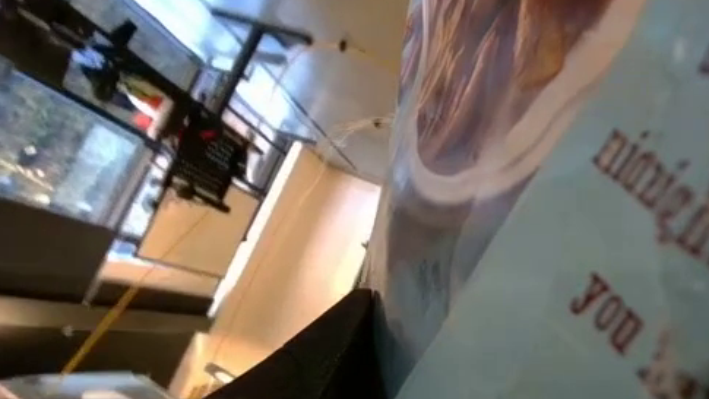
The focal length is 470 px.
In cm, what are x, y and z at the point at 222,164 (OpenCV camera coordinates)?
(-70.3, -18.6, 263.7)

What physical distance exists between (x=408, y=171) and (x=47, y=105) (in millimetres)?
4021

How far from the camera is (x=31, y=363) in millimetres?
3550

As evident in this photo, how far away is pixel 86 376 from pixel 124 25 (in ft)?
9.194

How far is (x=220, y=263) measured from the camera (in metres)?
4.374

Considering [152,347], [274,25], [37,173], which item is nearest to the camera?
[274,25]

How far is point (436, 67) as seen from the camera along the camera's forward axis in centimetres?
10.5

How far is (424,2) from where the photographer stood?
13.4 centimetres

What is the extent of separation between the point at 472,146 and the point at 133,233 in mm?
4411

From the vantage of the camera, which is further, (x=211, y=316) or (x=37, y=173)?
(x=211, y=316)

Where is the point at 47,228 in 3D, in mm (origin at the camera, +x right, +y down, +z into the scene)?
(-2224, 219, 3605)

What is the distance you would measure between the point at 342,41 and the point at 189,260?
2341mm

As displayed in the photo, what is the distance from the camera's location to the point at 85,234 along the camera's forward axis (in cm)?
384.2

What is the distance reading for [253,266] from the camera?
15.195 feet

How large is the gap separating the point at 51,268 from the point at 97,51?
2231 mm

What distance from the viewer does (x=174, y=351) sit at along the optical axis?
180.84 inches

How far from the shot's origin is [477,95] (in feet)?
0.273

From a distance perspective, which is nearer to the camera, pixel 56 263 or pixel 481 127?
pixel 481 127

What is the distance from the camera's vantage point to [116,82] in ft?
7.762

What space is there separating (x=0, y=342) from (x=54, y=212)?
946 mm

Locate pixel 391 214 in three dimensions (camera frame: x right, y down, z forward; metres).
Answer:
(0.008, 0.003, 0.100)

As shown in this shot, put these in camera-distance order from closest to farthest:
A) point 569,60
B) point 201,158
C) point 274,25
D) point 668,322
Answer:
point 668,322, point 569,60, point 201,158, point 274,25

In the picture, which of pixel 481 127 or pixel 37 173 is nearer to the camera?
pixel 481 127
